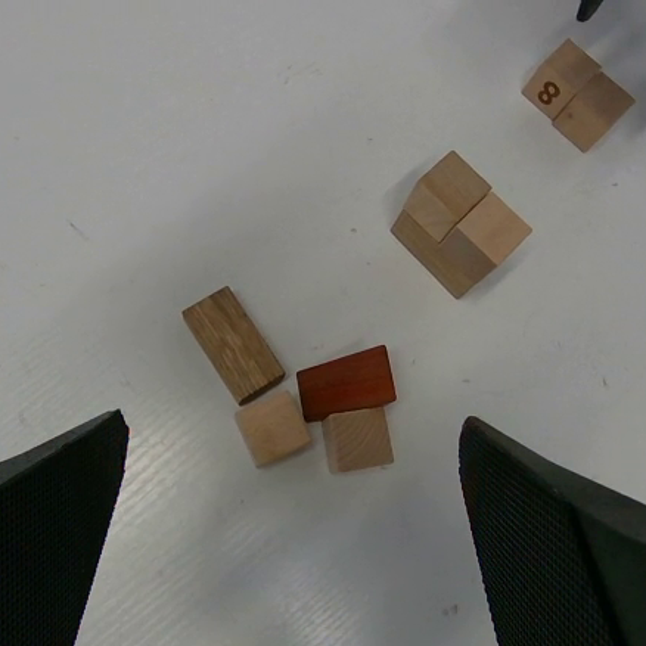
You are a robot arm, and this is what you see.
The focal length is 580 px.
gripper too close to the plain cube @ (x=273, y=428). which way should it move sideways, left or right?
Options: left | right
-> right
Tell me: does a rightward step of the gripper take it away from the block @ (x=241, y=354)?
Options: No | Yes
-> Yes
